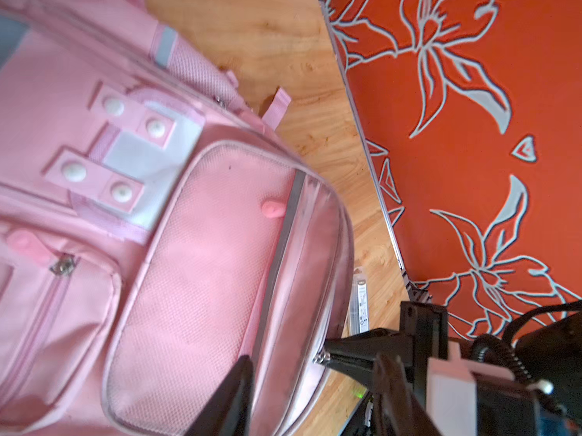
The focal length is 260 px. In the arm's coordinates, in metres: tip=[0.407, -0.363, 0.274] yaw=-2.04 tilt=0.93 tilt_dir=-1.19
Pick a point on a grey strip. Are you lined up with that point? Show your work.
Grey strip: at (294, 199)
Spot straight below the gripper: (180, 316)
Gap right in the picture ~ 0.071 m
Gap up in the picture ~ 0.091 m
Picture right, in the arm's axes = (cos(yaw), sin(yaw)) = (cos(-2.04), sin(-2.04)) = (-0.452, -0.892)
Picture up, in the arm's axes = (-sin(yaw), cos(yaw)) = (0.892, -0.452)
Move = gap right * picture right + gap up * picture up = 0.071 * (-0.452, -0.892) + 0.091 * (0.892, -0.452) = (0.049, -0.104) m
Target = tip + move = (0.407, -0.363) + (0.049, -0.104) = (0.456, -0.467) m
Length of the move = sqrt(0.049**2 + (-0.104)**2) = 0.115 m
Lined up (within 0.02 m)? 0.115 >= 0.02, so no
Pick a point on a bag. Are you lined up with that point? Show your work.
Bag: at (144, 241)
Spot straight below the gripper: (180, 316)
Gap right in the picture ~ -0.027 m
Gap up in the picture ~ 0.056 m
Picture right, in the arm's axes = (cos(yaw), sin(yaw)) = (cos(-2.04), sin(-2.04)) = (-0.452, -0.892)
Picture up, in the arm's axes = (-sin(yaw), cos(yaw)) = (0.892, -0.452)
Move = gap right * picture right + gap up * picture up = -0.027 * (-0.452, -0.892) + 0.056 * (0.892, -0.452) = (0.062, -0.001) m
Target = tip + move = (0.407, -0.363) + (0.062, -0.001) = (0.469, -0.364) m
Length of the move = sqrt(0.062**2 + (-0.001)**2) = 0.062 m
Lined up (within 0.02 m)? 0.062 >= 0.02, so no
